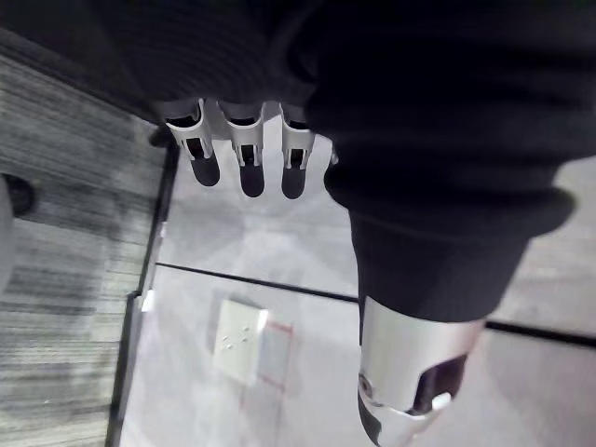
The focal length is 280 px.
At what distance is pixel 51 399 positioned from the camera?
1.607 ft

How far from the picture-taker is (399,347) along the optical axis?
6.3cm

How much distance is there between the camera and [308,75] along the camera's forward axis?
60mm

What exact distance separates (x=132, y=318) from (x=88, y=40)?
0.582 m

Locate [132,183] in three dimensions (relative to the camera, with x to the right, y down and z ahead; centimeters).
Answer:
(-36.2, -10.2, 58.8)

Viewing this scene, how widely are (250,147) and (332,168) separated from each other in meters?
0.094

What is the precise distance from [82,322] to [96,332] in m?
0.032

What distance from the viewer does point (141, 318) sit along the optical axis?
49.7cm

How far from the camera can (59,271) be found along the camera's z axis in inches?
19.68

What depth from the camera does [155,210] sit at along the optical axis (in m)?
0.563

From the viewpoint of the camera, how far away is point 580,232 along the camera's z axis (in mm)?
138

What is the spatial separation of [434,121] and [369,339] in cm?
5.2

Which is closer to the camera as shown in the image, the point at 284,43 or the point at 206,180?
the point at 284,43

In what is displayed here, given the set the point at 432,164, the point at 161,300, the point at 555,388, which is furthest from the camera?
the point at 161,300

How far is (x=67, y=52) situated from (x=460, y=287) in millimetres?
95

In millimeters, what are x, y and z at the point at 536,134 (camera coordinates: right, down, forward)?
(30, -13, 37)

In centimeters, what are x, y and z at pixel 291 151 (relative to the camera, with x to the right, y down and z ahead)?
(-0.8, -4.4, 15.0)

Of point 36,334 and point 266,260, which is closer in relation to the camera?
point 266,260

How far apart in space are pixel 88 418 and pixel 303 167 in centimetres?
67.0

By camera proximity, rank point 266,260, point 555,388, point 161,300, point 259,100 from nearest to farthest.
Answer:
point 259,100 → point 555,388 → point 266,260 → point 161,300

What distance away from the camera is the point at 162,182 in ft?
1.865

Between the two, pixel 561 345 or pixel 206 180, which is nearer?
pixel 561 345

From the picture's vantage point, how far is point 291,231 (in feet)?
0.942
